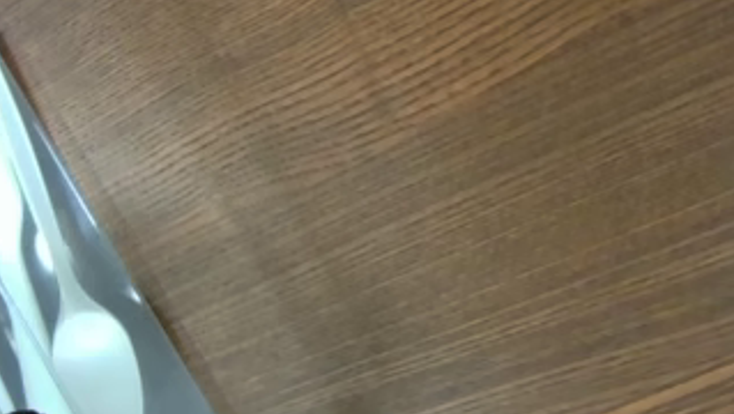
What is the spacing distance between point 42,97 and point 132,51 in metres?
0.042

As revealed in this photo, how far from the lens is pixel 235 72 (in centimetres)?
26.8

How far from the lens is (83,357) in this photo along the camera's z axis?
30.1cm

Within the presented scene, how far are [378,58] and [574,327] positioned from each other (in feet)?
0.375

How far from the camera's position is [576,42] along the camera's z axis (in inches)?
9.30

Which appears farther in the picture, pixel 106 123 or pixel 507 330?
pixel 106 123

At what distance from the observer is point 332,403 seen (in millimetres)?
283

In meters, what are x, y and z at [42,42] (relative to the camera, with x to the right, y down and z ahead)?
(-0.120, -0.062, 0.284)

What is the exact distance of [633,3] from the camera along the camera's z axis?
0.229 meters

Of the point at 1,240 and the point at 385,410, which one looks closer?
the point at 385,410

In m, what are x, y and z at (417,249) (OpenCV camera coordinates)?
(0.018, 0.015, 0.263)

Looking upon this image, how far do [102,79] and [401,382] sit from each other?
157 mm

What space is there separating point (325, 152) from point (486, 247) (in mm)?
65

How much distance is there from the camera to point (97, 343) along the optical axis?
29.9cm

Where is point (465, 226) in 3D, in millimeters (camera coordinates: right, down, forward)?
(35, 7, 257)

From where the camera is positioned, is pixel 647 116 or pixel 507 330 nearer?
pixel 647 116

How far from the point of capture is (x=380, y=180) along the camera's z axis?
0.262m

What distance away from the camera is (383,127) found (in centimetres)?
25.8

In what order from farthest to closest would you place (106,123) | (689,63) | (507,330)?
(106,123) → (507,330) → (689,63)

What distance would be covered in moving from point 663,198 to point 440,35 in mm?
91

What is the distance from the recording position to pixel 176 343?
29.5cm

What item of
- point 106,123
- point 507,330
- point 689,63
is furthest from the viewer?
point 106,123

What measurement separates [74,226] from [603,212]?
19.7 centimetres
